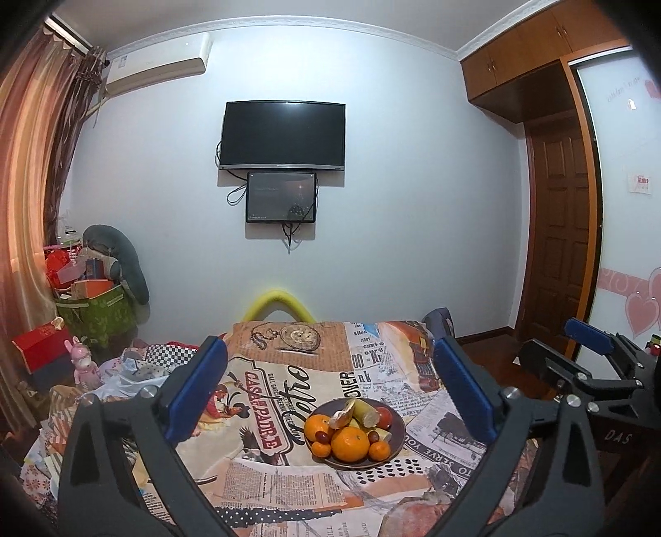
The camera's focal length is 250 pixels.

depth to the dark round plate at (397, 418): 0.44 meters
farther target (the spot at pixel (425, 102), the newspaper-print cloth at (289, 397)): the spot at pixel (425, 102)
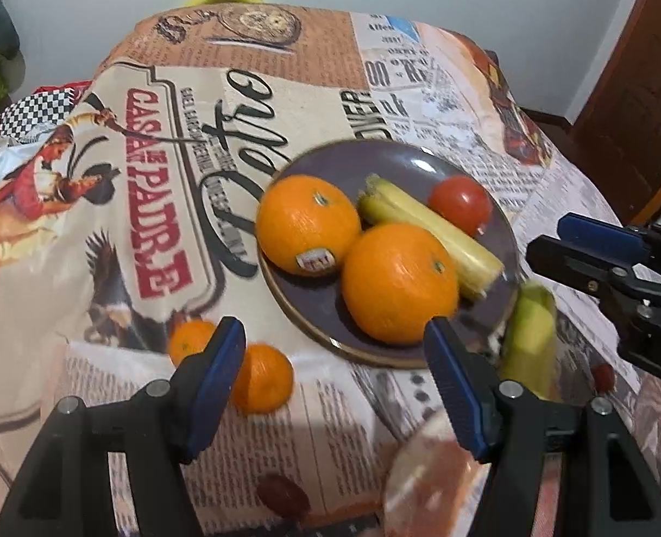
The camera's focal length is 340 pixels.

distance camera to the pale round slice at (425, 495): 0.13 meters
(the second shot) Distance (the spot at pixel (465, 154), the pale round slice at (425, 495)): 0.33 meters
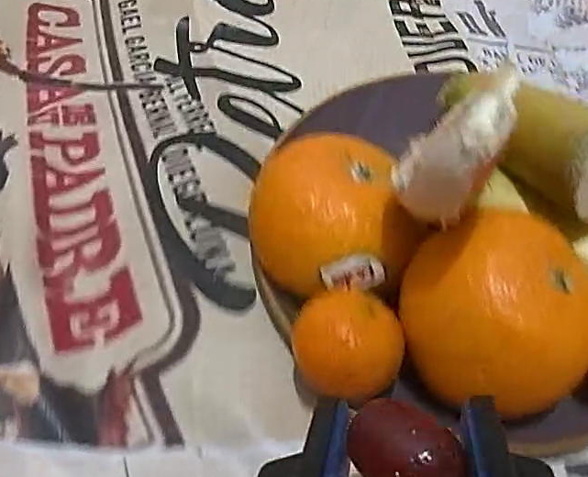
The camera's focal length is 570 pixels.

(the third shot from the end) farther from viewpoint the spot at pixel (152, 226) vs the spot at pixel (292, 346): the spot at pixel (152, 226)
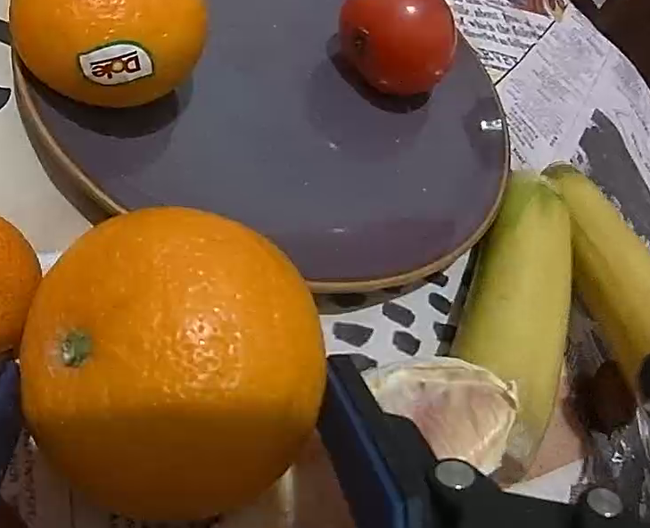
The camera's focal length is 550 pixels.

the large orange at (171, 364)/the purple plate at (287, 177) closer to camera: the large orange
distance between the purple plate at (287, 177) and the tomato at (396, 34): 0.07 meters
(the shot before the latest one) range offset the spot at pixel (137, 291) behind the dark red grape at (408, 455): 0.10 meters
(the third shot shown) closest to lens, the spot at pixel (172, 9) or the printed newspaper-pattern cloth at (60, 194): the printed newspaper-pattern cloth at (60, 194)
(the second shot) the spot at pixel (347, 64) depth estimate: 0.40 meters
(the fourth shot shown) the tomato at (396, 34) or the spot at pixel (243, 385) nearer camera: the spot at pixel (243, 385)
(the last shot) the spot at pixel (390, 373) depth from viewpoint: 0.14 meters
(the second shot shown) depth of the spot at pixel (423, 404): 0.18 meters
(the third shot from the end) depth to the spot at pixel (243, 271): 0.21 meters
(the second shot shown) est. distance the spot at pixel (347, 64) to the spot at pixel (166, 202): 0.33 meters
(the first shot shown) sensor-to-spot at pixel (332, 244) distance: 1.54 meters
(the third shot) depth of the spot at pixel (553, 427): 0.17 meters
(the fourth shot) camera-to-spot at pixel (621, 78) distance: 0.35 meters
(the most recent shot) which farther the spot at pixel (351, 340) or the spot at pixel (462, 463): the spot at pixel (351, 340)
